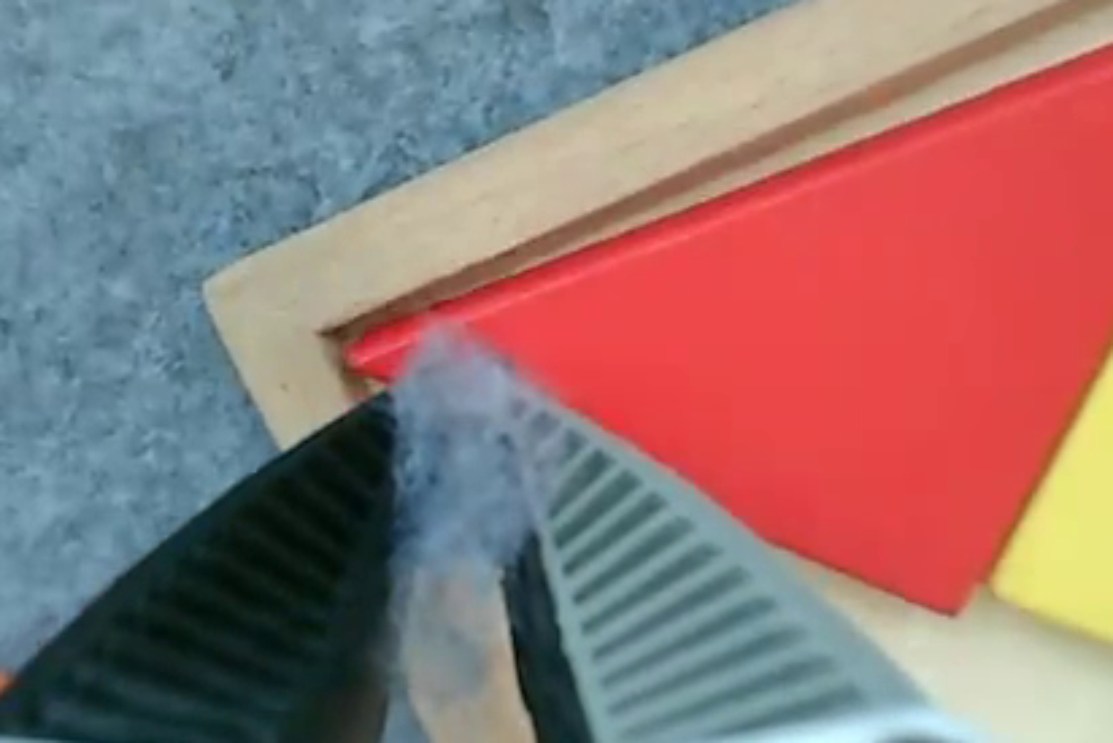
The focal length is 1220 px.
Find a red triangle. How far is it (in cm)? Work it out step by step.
Location: (860, 341)
Opposite edges: (857, 145), (1007, 533)
Apparent span = √((1007 − 857)² + (533 − 145)²) = 416 px
Real span ≈ 4.2 cm
Depth = focal length × real span / apparent span = 1220 × 4.2 / 416 = 12.3 cm
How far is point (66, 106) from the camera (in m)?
0.129
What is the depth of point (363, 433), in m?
0.118
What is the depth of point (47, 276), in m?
0.133
